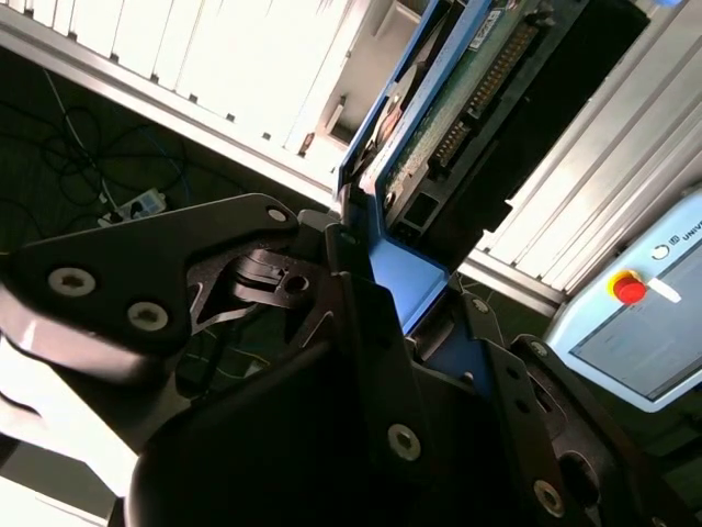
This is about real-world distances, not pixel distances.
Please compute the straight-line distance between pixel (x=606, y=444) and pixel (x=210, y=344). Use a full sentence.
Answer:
Going straight from pixel (x=606, y=444) to pixel (x=210, y=344) covers 161.5 cm.
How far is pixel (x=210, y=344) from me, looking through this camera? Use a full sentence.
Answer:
From the lens, pixel (x=210, y=344) is about 159.0 cm away.
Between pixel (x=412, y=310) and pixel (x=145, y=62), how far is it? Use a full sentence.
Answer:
distance from pixel (x=145, y=62) to pixel (x=412, y=310) is roughly 40.4 cm
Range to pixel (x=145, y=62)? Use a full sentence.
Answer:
The distance between the camera and pixel (x=145, y=62) comes out to 41.3 cm.
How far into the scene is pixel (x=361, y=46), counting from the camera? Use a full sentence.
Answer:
In this image, the depth of pixel (x=361, y=46) is roughly 39.5 cm.
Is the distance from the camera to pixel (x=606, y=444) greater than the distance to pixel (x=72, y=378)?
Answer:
yes
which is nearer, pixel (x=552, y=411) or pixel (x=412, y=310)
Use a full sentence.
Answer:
Between pixel (x=552, y=411) and pixel (x=412, y=310), the one more in the foreground is pixel (x=552, y=411).
